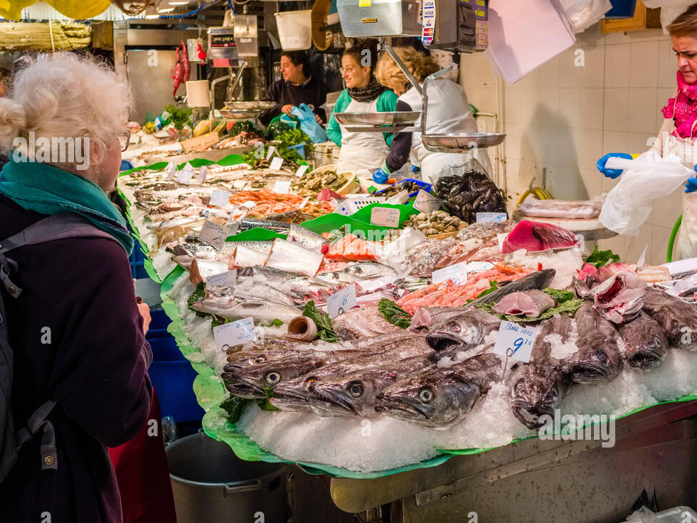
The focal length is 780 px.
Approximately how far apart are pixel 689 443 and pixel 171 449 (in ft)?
6.95

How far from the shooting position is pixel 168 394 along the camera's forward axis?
3975 millimetres

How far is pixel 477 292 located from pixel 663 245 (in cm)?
284

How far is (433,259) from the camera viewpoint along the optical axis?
375cm

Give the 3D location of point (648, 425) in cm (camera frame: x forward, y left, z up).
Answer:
(245, -96, -52)

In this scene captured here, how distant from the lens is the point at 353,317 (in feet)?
9.26

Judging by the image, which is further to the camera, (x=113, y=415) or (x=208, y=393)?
(x=208, y=393)

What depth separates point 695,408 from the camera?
253cm

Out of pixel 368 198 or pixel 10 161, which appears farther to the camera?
pixel 368 198

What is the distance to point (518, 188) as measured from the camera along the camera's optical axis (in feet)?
23.9

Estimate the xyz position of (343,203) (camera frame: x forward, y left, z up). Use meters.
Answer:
(4.99, 0.03, 0.37)

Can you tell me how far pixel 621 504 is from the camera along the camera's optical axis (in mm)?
2536

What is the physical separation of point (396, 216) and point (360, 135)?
7.45ft

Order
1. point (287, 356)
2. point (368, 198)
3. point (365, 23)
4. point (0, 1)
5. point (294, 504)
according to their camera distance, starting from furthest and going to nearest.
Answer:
point (0, 1) > point (368, 198) > point (365, 23) > point (294, 504) > point (287, 356)

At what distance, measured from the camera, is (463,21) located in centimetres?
386

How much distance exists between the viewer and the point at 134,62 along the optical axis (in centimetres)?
1415

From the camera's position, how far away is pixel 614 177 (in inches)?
139

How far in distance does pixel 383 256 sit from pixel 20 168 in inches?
86.5

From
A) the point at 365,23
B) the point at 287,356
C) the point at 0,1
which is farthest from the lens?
the point at 0,1

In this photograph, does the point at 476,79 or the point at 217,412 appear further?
the point at 476,79

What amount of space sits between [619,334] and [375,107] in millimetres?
4520

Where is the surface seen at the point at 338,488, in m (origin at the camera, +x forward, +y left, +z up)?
(2.04, 0.03, -0.60)

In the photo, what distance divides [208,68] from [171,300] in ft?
37.9
